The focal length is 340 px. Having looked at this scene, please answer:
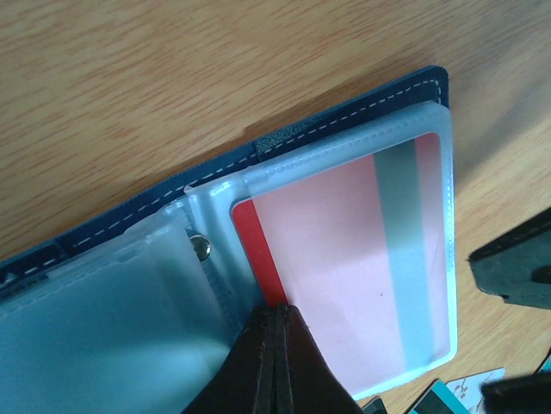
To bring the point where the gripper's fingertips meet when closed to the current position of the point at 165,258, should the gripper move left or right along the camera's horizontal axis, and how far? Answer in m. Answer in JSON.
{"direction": "left", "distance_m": 0.022}

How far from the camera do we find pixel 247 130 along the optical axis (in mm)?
78

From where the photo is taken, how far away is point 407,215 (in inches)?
3.51

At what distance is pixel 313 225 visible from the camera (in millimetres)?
84

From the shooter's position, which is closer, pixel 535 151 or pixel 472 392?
pixel 535 151

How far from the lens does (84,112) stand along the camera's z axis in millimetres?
63

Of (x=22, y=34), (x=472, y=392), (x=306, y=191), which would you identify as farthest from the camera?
(x=472, y=392)

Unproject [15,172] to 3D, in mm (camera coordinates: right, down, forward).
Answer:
(-47, -6, 62)

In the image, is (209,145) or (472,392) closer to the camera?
(209,145)

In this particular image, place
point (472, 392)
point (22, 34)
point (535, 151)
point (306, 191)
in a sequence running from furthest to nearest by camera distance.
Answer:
point (472, 392)
point (535, 151)
point (306, 191)
point (22, 34)

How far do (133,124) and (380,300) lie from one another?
8.2 centimetres

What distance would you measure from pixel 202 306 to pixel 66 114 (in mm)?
47

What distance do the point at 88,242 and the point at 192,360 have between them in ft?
0.111

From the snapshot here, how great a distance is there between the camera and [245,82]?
0.242ft

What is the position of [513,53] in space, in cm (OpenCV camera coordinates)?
(7.6, -4.8, 10.6)

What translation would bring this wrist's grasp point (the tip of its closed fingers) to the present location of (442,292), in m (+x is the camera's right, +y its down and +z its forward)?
(0.053, -0.006, 0.010)

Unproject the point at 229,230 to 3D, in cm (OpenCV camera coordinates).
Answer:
(-1.0, 0.6, 7.9)

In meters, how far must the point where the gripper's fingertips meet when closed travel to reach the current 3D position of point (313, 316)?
0.011

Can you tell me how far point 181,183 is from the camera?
0.240 ft

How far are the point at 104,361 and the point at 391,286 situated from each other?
2.99 inches

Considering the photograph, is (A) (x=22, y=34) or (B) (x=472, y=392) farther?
(B) (x=472, y=392)

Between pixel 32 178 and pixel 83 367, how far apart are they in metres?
0.038

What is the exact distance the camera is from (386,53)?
8.6cm

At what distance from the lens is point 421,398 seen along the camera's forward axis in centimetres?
15.7

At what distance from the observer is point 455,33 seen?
0.094 m

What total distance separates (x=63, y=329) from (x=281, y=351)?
41mm

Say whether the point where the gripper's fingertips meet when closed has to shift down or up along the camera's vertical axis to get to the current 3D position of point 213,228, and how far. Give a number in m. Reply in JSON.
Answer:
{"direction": "up", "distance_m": 0.028}
